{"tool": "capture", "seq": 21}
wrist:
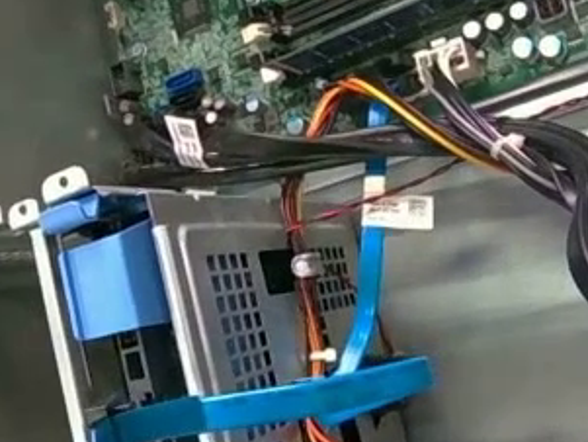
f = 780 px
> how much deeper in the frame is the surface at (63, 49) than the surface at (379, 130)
72 mm
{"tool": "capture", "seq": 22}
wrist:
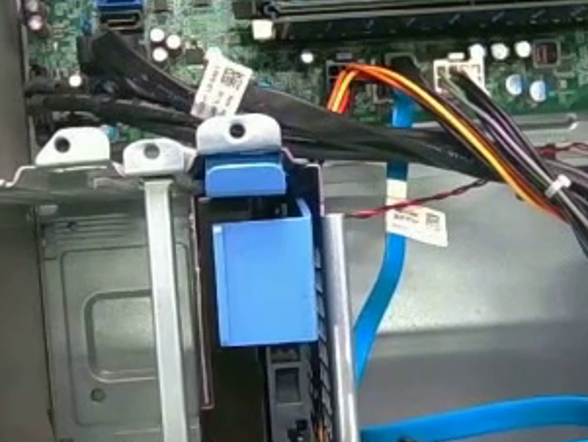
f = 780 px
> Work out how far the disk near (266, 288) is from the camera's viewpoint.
162 mm
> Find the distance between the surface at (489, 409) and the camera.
210 mm
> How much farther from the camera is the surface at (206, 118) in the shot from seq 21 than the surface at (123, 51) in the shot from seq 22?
112 mm
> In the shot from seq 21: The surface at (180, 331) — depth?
212 mm
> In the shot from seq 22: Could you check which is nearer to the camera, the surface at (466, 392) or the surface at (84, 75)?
the surface at (84, 75)
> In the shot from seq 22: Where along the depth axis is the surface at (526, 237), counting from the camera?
329 mm
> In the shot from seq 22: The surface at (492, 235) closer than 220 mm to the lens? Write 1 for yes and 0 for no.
0
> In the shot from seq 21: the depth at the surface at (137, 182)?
325 mm
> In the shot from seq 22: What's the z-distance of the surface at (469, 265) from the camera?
328 mm
